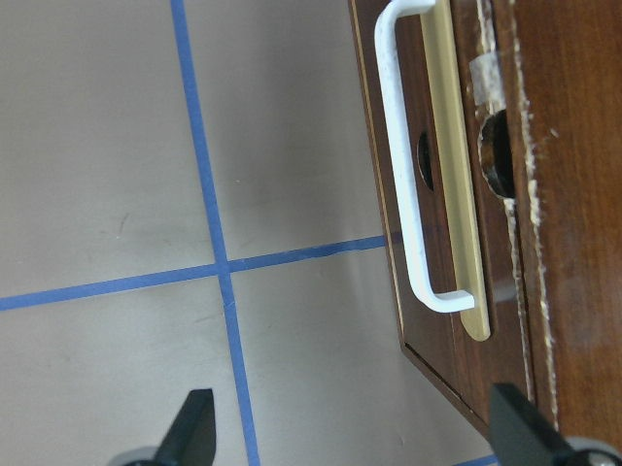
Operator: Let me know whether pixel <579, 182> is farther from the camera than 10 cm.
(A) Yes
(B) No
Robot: A
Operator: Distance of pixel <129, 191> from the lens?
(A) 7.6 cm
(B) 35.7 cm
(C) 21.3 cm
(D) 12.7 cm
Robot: B
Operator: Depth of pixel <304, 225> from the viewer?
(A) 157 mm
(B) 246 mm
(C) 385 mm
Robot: C
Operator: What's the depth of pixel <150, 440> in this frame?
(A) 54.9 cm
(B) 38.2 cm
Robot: B
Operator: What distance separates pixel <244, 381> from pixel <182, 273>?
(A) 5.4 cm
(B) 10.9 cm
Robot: B
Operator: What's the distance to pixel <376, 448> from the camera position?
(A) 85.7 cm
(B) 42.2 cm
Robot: B
